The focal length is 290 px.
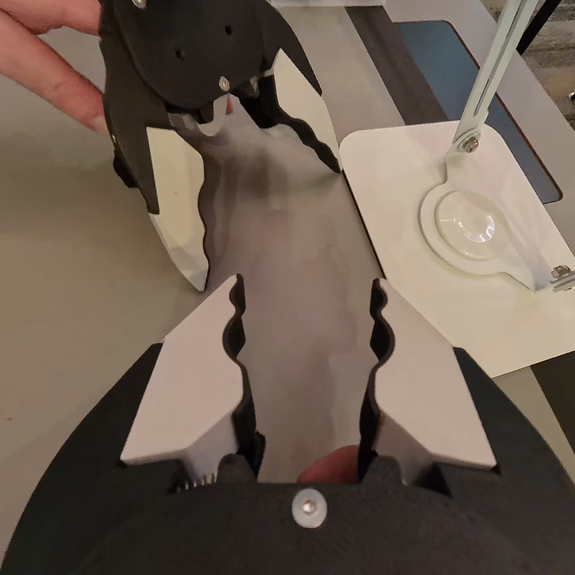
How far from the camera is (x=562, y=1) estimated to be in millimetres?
1849

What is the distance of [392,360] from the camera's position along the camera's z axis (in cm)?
8.2

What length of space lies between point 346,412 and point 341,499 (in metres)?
0.140

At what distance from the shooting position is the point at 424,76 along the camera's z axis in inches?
12.10

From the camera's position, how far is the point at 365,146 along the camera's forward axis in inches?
10.21

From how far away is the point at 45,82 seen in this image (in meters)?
0.155

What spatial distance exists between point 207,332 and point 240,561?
0.063 m

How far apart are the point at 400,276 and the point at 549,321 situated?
0.119m

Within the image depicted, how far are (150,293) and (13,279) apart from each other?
8.3 cm

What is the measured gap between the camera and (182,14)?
0.145 m

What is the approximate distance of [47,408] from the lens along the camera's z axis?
171 millimetres

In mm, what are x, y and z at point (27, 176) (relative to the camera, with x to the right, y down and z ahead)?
(-183, -78, 228)

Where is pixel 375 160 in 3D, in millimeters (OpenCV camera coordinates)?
(77, -108, 253)

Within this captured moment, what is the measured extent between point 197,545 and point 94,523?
0.021 m

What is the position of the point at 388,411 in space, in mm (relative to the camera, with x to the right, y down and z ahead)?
(25, 30, 67)

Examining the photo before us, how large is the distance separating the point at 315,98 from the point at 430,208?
4.68 inches

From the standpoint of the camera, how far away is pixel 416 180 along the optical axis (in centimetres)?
24.8

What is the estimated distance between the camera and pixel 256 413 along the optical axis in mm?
175
